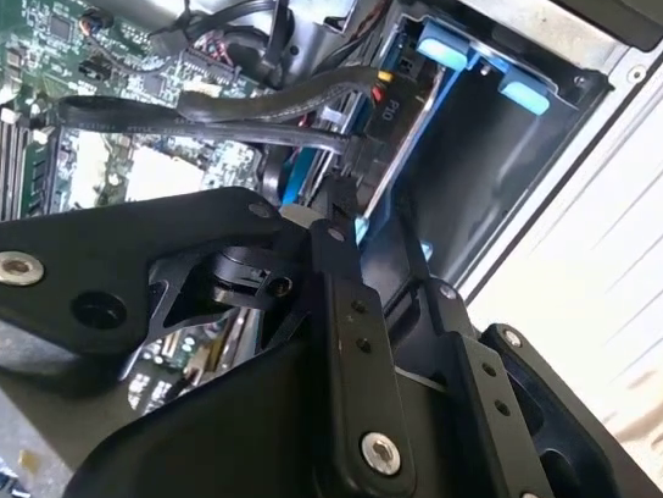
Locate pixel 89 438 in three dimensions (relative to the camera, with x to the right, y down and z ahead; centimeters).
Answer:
(-3.1, 2.4, 6.3)

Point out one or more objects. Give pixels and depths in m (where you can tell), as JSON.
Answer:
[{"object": "flat dark cable", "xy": [230, 112]}, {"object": "green motherboard", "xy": [34, 57], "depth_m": 0.299}]

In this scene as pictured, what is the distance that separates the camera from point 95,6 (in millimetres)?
280

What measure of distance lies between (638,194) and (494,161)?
195 millimetres

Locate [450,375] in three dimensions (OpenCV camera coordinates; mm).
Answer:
(22, 24, 90)

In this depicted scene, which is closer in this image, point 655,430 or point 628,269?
point 628,269

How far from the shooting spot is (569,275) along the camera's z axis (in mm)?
382

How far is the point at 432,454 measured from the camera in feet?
0.245

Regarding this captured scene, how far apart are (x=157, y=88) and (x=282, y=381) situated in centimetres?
27.5

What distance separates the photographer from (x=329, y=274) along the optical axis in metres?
0.100

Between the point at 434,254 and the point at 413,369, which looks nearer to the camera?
the point at 413,369

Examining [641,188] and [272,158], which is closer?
[272,158]

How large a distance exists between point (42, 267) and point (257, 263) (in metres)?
0.042

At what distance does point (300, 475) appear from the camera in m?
0.065

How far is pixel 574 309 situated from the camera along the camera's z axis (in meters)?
0.401

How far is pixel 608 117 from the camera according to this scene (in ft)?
0.478

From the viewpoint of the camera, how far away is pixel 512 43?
142mm

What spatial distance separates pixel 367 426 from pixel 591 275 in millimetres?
374
